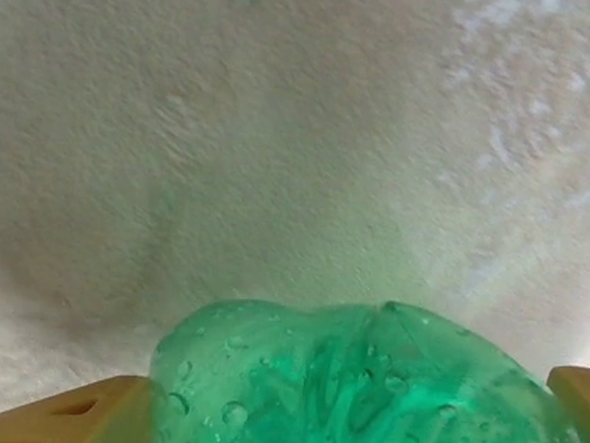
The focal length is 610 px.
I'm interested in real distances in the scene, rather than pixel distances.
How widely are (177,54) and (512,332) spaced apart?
10.9cm

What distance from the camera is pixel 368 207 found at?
0.316 ft

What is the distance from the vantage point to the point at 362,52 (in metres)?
0.075

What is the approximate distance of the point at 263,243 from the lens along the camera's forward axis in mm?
95

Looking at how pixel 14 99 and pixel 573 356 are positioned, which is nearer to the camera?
pixel 14 99

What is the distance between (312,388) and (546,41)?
5.7 cm

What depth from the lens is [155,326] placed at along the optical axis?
0.102 meters

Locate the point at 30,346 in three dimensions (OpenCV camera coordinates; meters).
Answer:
(-0.040, 0.019, 0.096)

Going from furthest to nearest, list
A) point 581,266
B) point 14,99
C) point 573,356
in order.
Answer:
point 573,356, point 581,266, point 14,99

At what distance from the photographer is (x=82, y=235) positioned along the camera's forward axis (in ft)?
0.273

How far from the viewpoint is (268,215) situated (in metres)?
0.091

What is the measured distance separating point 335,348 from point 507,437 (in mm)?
24

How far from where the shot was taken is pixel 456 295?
0.404ft

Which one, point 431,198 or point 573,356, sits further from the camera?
point 573,356

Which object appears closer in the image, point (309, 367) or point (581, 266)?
point (309, 367)

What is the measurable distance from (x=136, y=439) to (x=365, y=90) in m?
0.060

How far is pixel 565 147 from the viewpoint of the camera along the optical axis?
0.329 ft

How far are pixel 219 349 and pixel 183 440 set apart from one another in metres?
0.012

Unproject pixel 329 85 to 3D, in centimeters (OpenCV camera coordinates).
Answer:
(0.4, -1.7, 7.7)

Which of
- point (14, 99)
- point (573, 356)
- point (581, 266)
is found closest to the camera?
point (14, 99)

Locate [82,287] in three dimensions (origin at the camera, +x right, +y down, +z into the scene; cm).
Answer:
(-3.0, 0.9, 9.0)

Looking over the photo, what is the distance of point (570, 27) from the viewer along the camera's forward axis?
81 mm

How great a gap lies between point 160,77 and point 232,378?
39 millimetres
